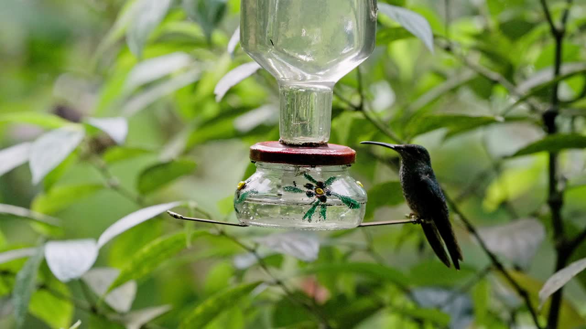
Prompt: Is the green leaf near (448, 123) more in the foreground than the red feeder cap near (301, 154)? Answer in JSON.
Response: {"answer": false}

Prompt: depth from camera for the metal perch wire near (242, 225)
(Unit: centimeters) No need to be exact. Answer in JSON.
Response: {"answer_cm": 60}

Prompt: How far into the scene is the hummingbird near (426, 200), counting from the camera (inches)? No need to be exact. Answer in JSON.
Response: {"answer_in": 26}

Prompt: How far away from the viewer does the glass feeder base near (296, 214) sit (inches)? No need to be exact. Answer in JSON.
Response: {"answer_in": 24}

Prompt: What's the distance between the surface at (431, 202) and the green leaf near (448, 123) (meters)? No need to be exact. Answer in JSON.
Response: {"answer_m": 0.08}

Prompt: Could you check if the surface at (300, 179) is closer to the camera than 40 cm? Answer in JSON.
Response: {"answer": false}

